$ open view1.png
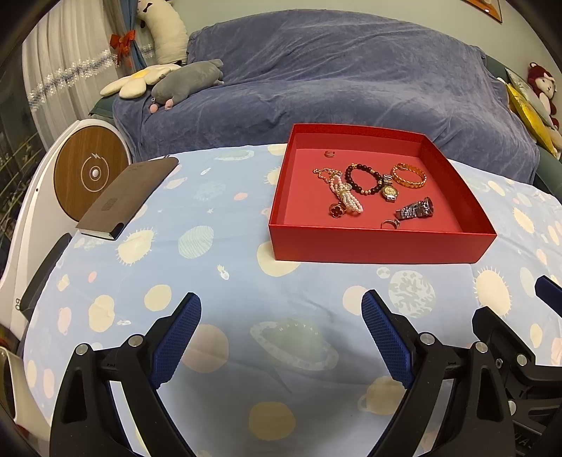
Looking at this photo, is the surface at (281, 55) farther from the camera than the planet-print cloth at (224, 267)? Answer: yes
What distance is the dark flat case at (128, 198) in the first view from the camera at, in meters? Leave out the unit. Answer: 0.301
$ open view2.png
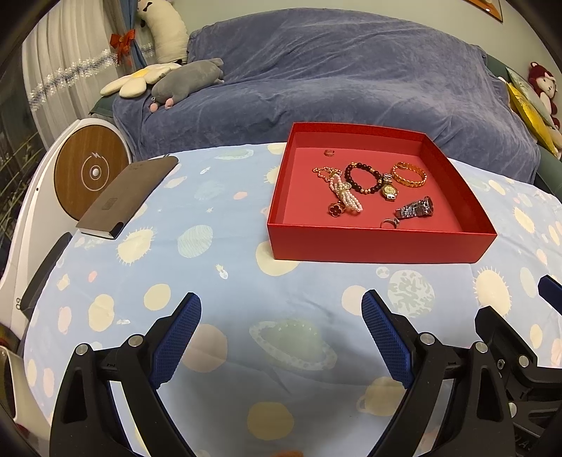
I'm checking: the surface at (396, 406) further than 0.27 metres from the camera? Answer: no
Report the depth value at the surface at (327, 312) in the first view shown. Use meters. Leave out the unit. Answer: 0.175
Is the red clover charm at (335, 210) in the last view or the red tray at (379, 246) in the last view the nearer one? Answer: red tray
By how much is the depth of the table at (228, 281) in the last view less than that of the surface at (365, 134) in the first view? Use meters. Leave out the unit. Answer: 0.119
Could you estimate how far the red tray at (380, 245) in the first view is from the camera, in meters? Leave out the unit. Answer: 0.179
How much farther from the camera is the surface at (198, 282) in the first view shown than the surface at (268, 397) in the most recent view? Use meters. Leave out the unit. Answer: 0.076
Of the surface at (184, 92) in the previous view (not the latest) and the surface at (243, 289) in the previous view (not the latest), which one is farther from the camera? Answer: surface at (184, 92) in the previous view (not the latest)
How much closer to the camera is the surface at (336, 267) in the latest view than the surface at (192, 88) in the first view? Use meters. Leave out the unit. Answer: 0.627
